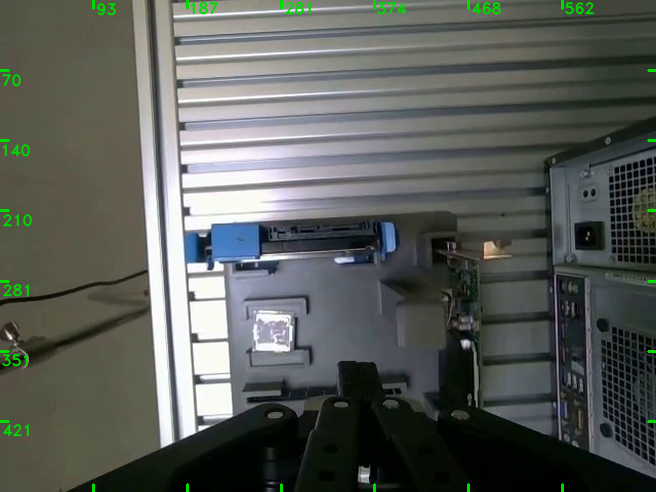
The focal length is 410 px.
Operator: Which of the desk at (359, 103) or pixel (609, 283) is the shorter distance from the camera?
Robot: Pixel (609, 283)
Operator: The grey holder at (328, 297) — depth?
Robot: 37.2 centimeters
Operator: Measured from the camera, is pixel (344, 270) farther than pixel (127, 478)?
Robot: Yes
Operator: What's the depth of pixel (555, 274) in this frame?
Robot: 36.8 centimeters
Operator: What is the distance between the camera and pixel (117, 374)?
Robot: 119.1 centimeters
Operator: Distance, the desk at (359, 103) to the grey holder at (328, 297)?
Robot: 18.3 centimeters
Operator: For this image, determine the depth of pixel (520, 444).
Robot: 9.1 centimeters
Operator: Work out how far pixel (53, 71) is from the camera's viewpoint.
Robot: 116.3 centimeters
